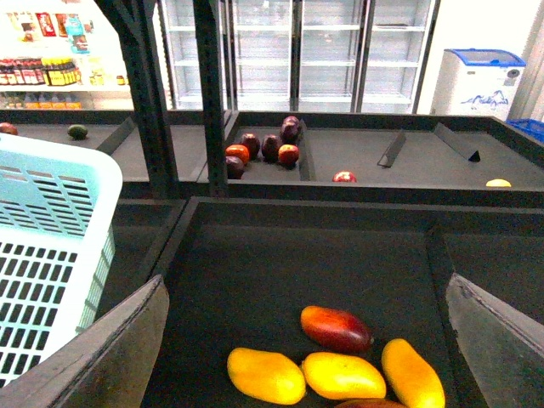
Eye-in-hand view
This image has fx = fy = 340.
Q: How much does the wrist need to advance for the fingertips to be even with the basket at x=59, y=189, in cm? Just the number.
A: 24.6
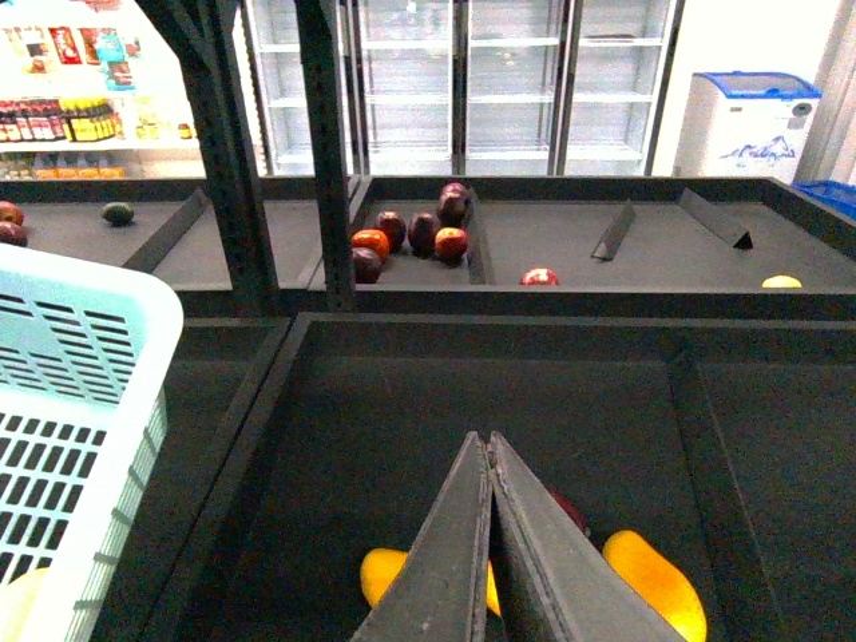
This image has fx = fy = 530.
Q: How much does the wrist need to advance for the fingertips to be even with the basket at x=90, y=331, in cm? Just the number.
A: 21.8
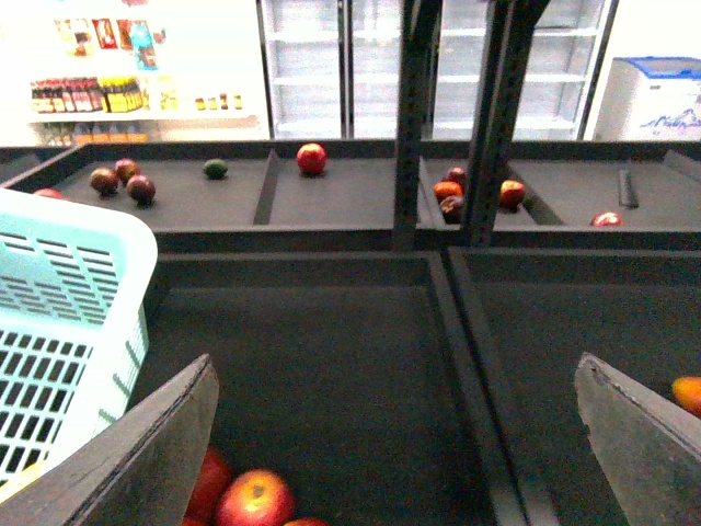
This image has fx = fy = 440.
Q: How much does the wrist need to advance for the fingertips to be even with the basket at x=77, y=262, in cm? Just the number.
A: 24.5
